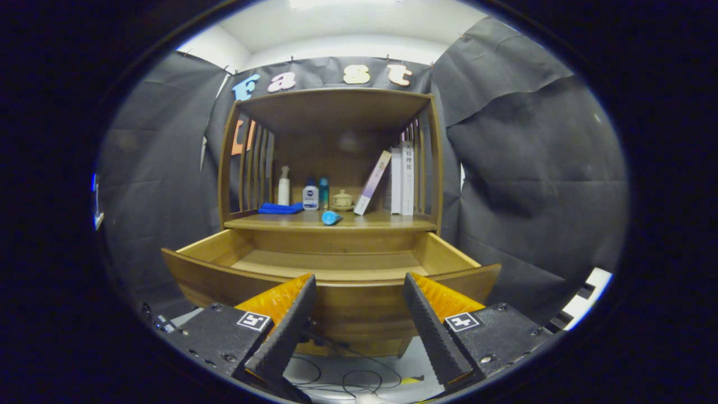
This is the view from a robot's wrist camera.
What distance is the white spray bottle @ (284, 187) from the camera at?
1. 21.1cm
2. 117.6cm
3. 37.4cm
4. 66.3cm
4. 66.3cm
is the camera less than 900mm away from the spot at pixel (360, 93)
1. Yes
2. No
1. Yes
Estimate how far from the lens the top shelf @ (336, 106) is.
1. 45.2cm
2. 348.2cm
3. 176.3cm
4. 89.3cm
1. 45.2cm
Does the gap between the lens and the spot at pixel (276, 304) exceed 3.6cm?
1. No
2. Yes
2. Yes
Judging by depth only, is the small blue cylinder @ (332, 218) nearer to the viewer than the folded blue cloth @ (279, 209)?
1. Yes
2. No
1. Yes
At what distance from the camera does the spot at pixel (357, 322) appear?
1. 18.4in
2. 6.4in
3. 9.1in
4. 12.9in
2. 6.4in
